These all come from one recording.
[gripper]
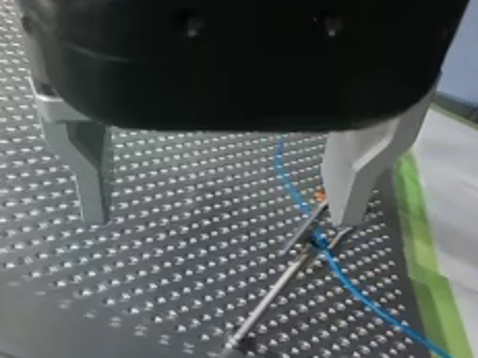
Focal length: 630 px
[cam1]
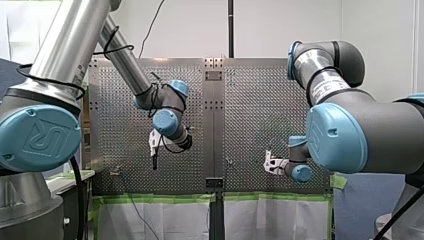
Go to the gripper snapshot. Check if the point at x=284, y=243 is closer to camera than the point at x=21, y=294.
No.

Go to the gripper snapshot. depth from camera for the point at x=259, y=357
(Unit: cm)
About 50.7 cm.

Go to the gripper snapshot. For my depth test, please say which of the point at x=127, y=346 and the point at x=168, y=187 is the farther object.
The point at x=168, y=187.

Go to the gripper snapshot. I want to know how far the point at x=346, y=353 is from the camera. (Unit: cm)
About 55.5 cm.

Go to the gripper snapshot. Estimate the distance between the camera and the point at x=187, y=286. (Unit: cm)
About 52.5 cm.

